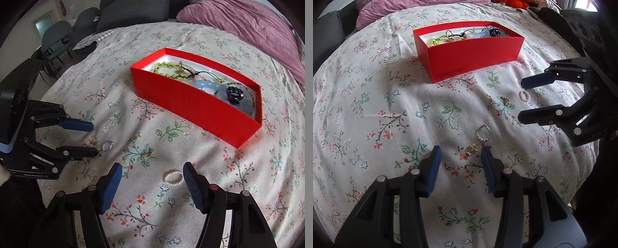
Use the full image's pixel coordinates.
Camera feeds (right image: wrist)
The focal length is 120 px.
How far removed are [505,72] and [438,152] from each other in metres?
0.161

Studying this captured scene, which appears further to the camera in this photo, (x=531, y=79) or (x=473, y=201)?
(x=531, y=79)

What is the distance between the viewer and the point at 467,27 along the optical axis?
176mm

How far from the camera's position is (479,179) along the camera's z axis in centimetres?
10.4

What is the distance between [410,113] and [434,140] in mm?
45

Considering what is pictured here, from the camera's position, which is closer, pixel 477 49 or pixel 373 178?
pixel 373 178

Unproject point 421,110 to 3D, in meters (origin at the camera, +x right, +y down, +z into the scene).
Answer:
(-0.046, -0.012, 0.134)

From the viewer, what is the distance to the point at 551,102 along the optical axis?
0.150m

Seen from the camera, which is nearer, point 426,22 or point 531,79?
point 531,79

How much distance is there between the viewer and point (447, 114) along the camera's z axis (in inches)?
5.26

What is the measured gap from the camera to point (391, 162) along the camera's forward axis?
103 millimetres

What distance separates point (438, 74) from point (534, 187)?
159 millimetres

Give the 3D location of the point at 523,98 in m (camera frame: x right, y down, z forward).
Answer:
(0.096, -0.033, 0.157)

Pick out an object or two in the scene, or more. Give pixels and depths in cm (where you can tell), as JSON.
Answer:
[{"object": "silver ring", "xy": [483, 132]}, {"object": "small gold charm", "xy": [472, 149], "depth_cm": 11.8}, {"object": "pearl ring", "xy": [525, 95]}, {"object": "bedspread", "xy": [370, 104], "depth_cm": 13.0}, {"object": "red box", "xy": [474, 55], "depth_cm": 14.5}]

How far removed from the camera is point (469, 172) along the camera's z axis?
10.7cm

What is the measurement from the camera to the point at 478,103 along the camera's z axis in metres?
0.142

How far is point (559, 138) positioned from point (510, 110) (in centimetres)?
9.0

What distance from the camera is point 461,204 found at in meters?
0.090
